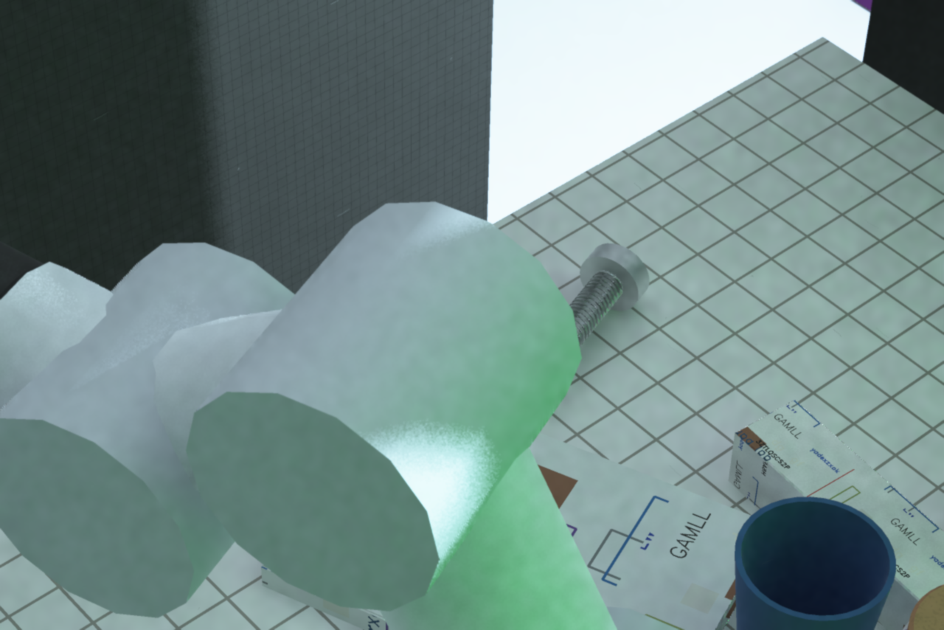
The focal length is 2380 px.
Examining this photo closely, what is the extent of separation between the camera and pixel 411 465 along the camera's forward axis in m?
0.799

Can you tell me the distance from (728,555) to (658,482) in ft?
0.196

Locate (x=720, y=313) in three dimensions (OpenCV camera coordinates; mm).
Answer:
(142, -1, 1368)

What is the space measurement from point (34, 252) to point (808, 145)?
1.812ft

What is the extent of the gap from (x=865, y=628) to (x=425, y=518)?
36.3cm

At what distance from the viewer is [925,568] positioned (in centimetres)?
118.4

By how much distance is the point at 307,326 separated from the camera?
0.829 m

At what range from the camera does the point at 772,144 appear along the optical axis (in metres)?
1.477

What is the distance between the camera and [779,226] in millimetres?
1422

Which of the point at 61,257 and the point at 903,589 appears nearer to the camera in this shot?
the point at 903,589

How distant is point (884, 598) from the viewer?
109.2 cm

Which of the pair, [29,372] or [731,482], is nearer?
[29,372]

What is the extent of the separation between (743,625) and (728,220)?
36.7cm

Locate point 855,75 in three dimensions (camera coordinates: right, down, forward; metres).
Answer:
(0.245, -0.153, 1.528)

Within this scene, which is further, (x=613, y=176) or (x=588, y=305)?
(x=613, y=176)

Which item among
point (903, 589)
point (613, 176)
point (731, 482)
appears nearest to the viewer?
point (903, 589)

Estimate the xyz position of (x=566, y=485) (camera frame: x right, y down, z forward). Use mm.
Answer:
(50, 89, 1251)

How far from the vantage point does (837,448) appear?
1241 mm

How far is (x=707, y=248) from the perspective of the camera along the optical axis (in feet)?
4.618

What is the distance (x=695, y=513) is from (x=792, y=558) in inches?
3.75

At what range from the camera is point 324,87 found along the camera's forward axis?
1780 millimetres

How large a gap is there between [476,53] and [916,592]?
2.680 ft

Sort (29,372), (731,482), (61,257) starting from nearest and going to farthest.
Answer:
(29,372) → (731,482) → (61,257)
